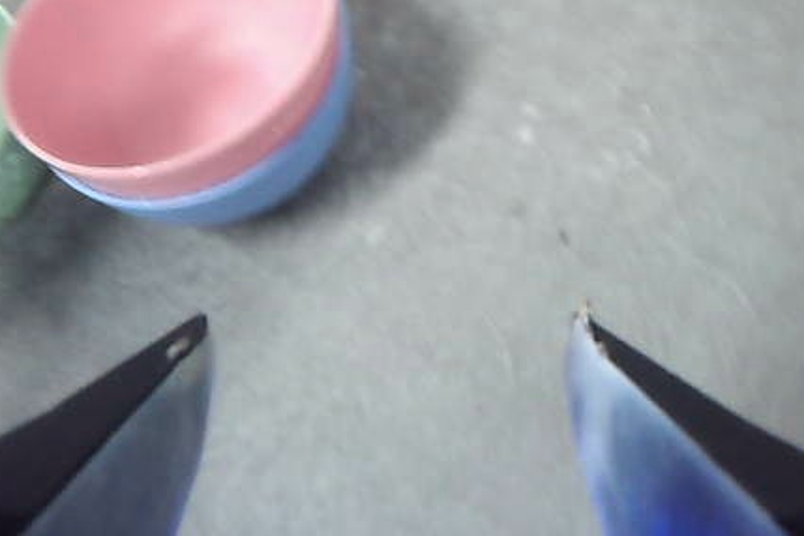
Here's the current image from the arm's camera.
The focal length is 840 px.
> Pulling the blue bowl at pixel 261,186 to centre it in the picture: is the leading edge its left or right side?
right
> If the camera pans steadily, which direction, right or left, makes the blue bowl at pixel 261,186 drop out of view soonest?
right
